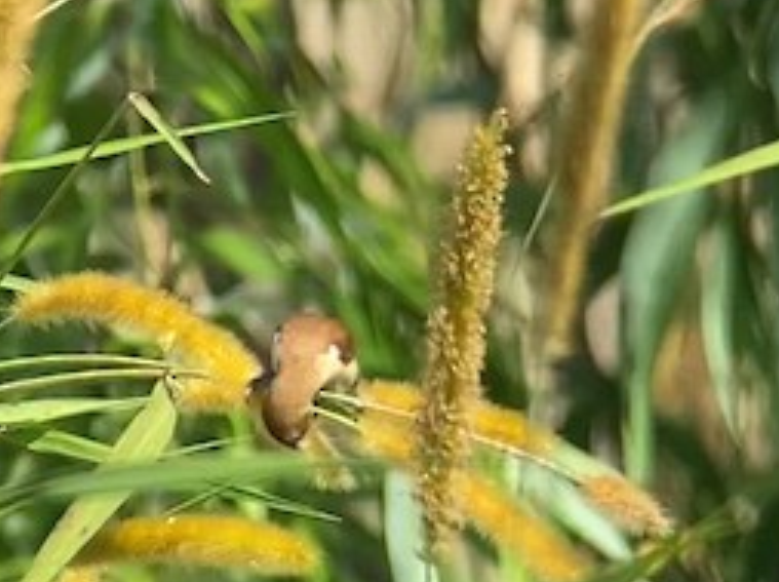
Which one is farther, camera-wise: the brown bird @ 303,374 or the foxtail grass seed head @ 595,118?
The brown bird.
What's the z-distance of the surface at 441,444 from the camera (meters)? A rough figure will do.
1.73 m.
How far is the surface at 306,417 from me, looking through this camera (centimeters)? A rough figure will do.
211 cm.
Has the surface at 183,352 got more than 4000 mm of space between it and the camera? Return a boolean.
False
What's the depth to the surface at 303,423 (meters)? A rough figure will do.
2.12 m.
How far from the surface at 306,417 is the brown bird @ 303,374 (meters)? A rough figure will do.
0.02 m.
